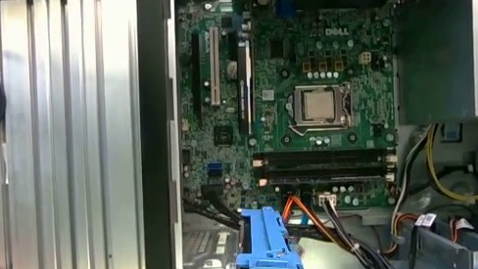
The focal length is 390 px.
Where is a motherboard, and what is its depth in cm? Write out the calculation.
Position in the image: (287, 94)
Edge pixels: (285, 14), (290, 192)
Span in pixels = √((290 - 285)² + (192 - 14)²) = 178 px
Actual span ≈ 20.3 cm
Distance = focal length · actual span / span in pixels = 390 · 20.3 / 178 = 44.5 cm
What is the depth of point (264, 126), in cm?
43.9
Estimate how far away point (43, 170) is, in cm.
45.5
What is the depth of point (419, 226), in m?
0.379
